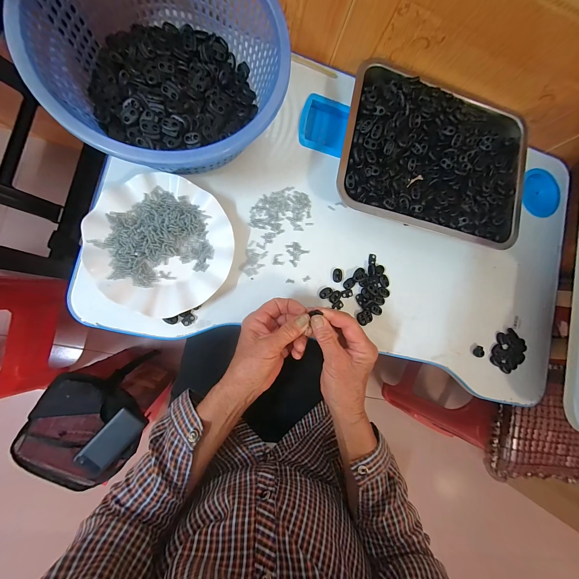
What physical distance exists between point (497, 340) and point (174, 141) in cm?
58.7

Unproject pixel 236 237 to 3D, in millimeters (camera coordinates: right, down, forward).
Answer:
(-79, -77, 377)

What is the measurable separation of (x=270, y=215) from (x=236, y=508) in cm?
36.9

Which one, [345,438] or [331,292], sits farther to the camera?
[331,292]

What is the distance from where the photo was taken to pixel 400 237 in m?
0.421

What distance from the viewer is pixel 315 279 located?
0.399m

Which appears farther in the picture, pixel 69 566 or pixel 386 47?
pixel 386 47

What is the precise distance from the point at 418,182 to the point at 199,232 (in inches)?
14.46

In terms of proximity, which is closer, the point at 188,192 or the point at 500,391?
the point at 188,192

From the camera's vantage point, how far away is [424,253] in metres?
0.416

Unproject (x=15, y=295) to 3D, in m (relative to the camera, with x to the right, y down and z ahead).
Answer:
(-0.718, 0.015, 0.670)

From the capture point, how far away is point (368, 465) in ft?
1.001

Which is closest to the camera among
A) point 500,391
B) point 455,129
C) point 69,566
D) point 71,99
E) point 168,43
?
point 69,566

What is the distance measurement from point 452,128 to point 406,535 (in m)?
0.575

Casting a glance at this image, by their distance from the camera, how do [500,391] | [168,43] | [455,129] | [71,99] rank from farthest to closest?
[500,391], [455,129], [168,43], [71,99]

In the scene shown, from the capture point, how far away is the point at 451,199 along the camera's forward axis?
40.6cm

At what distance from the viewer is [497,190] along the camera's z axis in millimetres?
420

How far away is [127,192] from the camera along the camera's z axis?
0.336 m

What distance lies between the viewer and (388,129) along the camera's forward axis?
0.384 meters

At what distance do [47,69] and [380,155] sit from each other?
0.418 meters

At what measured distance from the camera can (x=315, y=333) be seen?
0.311 metres

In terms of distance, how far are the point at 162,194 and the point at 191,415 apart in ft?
0.943

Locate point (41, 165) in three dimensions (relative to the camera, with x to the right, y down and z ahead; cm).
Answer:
(-87.2, -43.7, 89.8)
